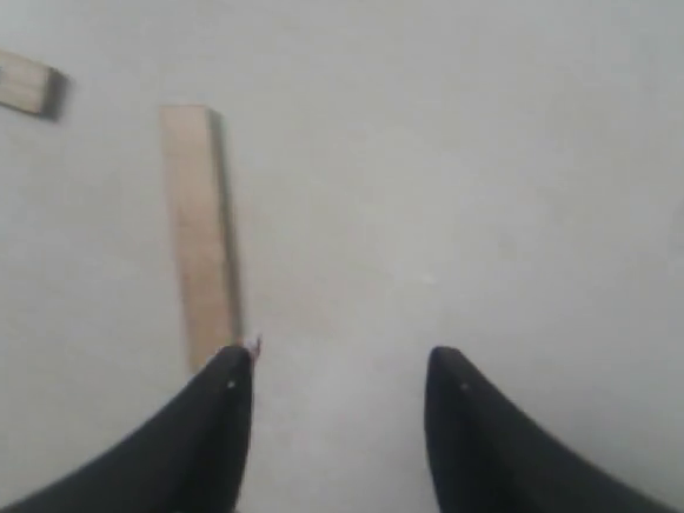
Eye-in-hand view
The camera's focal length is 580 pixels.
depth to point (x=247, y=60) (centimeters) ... 21.4
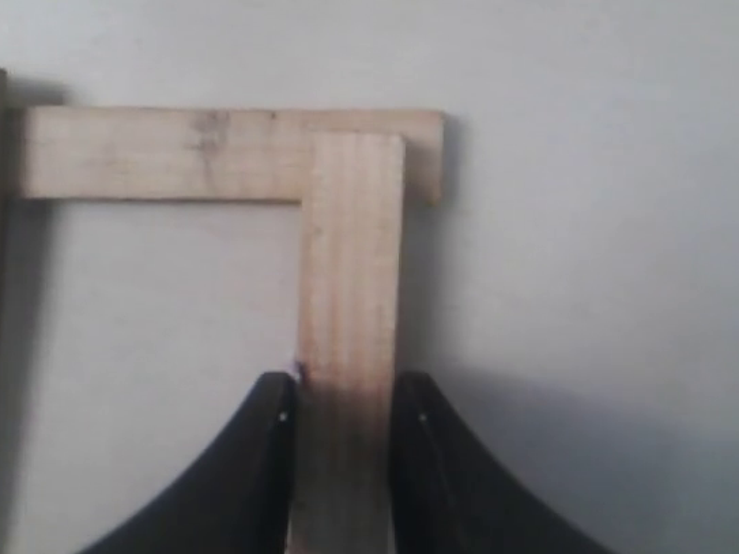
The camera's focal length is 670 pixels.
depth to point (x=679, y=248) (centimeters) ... 13.0
